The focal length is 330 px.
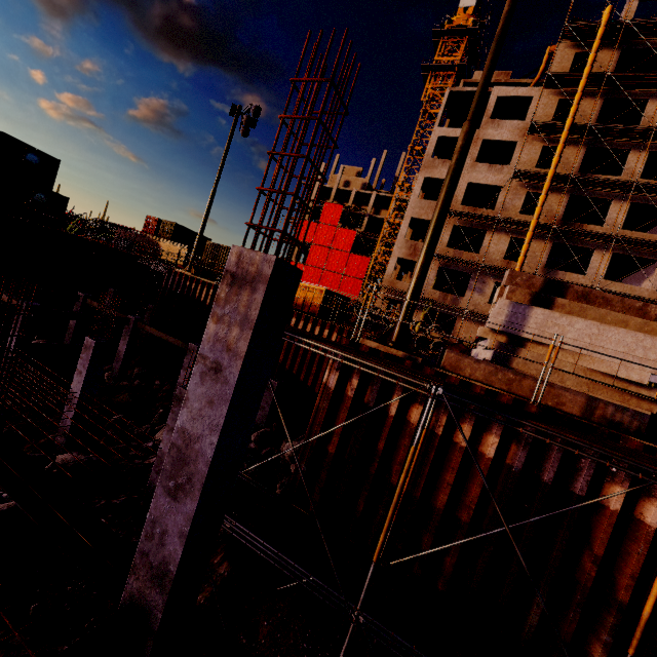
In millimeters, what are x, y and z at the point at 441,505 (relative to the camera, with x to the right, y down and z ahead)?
(2277, 3554, 6594)

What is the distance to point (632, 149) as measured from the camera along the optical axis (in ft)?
83.0

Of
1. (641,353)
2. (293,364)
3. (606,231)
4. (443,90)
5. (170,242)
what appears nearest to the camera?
(641,353)

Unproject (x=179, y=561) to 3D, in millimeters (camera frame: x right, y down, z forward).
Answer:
(-1587, 2470, 3490)

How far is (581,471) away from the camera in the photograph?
5.81 metres

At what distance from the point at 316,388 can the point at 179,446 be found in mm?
13109

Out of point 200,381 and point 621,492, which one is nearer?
point 200,381

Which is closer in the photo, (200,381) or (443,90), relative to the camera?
(200,381)

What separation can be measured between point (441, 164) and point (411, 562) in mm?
32607

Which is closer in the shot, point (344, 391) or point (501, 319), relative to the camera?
point (344, 391)

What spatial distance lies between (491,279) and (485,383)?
23.7 meters

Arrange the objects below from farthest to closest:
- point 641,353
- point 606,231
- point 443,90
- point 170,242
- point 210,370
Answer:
point 443,90 → point 170,242 → point 606,231 → point 641,353 → point 210,370

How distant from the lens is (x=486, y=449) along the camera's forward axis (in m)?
6.42

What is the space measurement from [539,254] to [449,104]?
1784 centimetres

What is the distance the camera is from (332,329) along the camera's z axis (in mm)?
16625

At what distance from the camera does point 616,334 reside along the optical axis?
8.40 metres

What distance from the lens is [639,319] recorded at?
8828 mm

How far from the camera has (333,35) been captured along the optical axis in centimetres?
340

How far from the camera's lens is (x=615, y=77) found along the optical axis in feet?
82.2

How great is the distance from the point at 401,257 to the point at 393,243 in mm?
27104

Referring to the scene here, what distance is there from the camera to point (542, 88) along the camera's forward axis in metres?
26.5

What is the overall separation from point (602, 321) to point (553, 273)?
2097 cm

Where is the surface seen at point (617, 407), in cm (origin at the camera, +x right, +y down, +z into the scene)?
(594, 162, 676)
